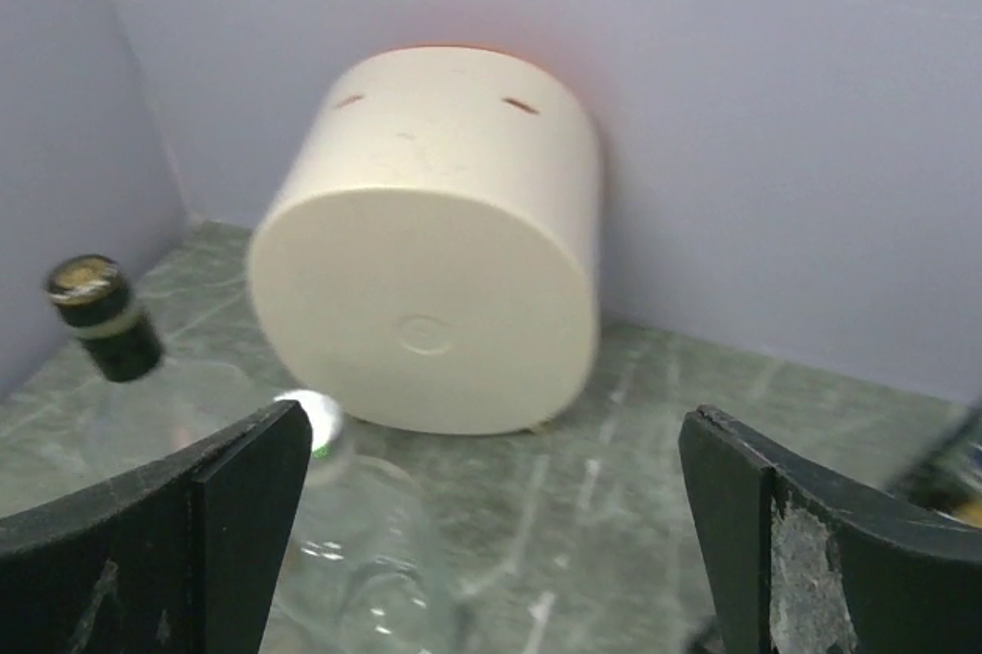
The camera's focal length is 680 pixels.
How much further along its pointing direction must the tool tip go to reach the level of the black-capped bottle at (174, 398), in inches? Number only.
3.8
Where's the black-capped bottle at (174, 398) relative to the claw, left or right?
left
